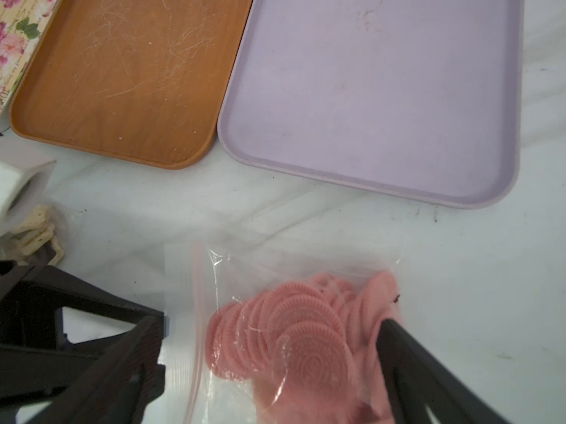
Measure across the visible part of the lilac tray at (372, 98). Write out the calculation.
Physical size ≈ 22.9 cm
Opposite edges: (230, 82), (519, 91)
Size in the image = √((519 − 230)² + (91 − 82)²) = 289 px
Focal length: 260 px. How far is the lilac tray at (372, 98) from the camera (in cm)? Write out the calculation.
Distance from the camera = focal length × physical size / size in the image = 260 × 22.9 / 289 = 20.6 cm
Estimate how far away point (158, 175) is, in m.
0.229
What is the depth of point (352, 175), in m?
0.200
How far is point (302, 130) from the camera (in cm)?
21.5
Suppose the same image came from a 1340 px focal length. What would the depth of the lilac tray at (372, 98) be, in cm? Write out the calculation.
Distance from the camera = focal length × physical size / size in the image = 1340 × 22.9 / 289 = 106.2 cm
